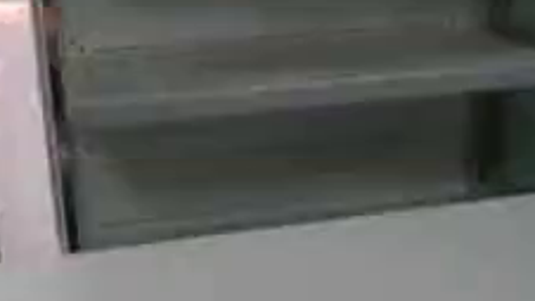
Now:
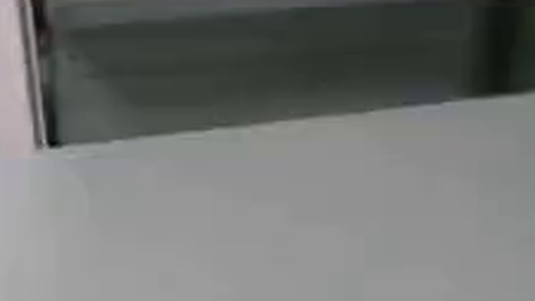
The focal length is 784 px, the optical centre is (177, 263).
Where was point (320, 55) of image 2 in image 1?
[322, 143]
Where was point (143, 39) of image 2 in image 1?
[157, 131]
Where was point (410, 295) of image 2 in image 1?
out of view
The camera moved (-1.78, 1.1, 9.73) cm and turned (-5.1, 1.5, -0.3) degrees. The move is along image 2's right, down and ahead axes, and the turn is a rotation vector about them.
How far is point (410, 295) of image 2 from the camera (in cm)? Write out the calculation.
Match in image 1: out of view, so can't triangulate
Depth ≈ 29.9 cm
